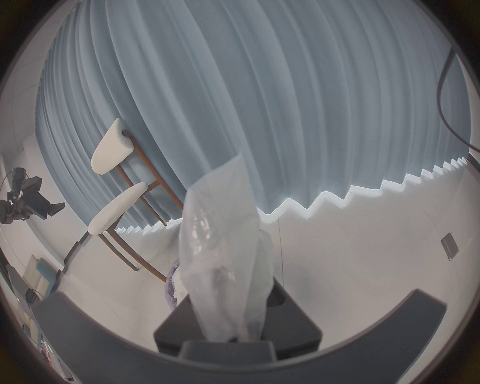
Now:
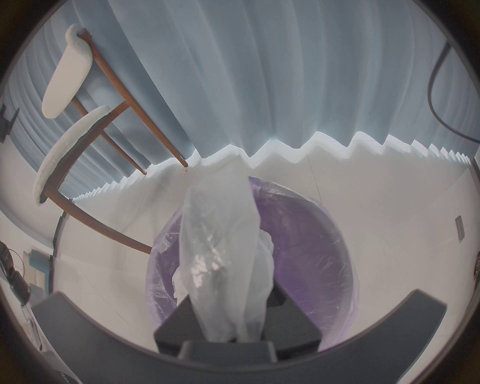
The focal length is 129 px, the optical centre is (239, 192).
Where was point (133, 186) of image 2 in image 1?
[154, 234]
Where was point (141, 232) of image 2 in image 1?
[158, 268]
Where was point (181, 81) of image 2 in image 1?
[191, 173]
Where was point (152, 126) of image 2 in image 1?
[174, 197]
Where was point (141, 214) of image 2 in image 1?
[160, 255]
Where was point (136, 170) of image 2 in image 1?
[158, 222]
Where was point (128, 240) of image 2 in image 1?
[151, 269]
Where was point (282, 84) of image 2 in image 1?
[249, 176]
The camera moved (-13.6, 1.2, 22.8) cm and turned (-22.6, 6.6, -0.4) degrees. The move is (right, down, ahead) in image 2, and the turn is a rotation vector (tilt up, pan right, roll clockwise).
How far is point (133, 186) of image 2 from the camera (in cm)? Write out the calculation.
Match in image 1: (154, 234)
Lens distortion: too large to triangulate
Depth by eye ≈ 69.5 cm
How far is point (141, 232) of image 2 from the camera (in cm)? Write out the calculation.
Match in image 1: (158, 268)
Lens distortion: too large to triangulate
Depth by eye ≈ 47.8 cm
